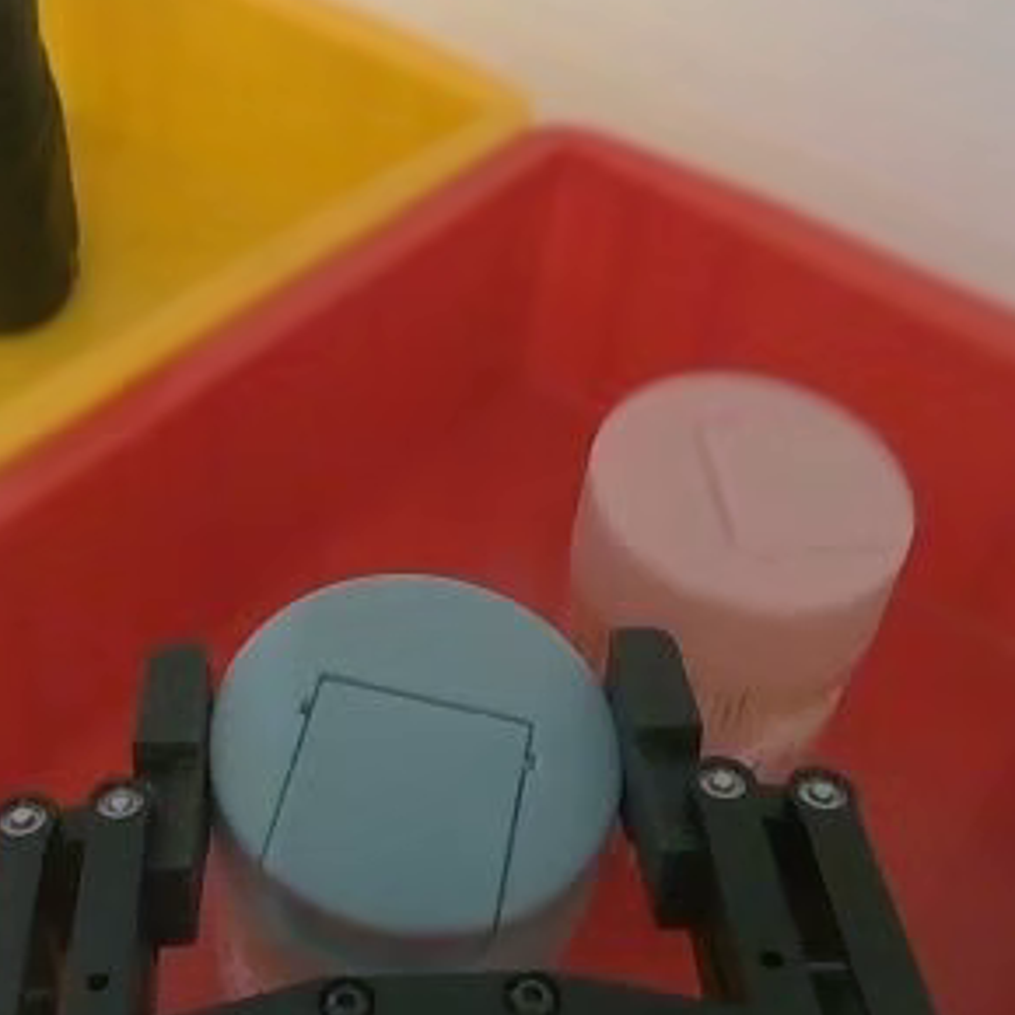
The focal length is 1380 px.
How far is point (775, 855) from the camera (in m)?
0.140
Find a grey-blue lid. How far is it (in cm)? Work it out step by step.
Position in the image: (411, 764)
Edges: (215, 759), (617, 759)
Apparent size = 617 - 215 = 402 px
Actual size ~ 4.3 cm
Depth = focal length * actual size / apparent size = 1380 * 4.3 / 402 = 14.8 cm
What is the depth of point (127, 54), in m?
0.372
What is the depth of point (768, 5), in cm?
30.8
